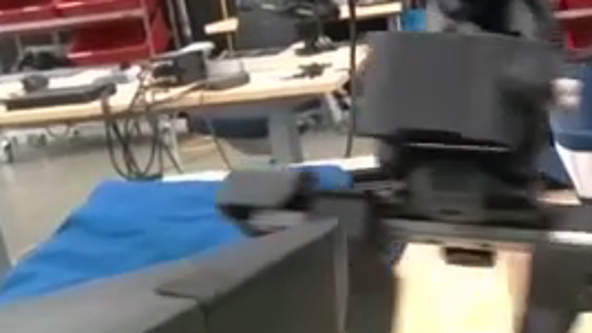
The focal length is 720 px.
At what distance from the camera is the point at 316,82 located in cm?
192.7

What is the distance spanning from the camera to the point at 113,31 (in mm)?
4107

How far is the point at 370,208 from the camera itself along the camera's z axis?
26.7 cm

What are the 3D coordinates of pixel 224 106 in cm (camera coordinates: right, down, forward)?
(-17.8, -15.9, 194.5)

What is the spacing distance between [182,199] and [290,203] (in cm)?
37.8

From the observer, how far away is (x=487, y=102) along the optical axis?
0.21 meters

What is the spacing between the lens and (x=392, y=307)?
264 mm

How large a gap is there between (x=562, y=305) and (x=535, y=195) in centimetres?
4.0

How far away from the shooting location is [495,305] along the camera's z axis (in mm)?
476

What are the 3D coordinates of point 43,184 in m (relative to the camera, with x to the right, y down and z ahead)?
(-1.197, 0.080, 3.768)

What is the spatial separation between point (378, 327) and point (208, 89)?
1.82 m

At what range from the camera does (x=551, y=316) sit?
0.783ft

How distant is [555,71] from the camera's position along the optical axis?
0.21 m

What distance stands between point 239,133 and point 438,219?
213.3cm

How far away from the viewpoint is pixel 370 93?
221 mm

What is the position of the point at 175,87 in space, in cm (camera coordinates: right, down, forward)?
(-32.7, -22.7, 211.2)
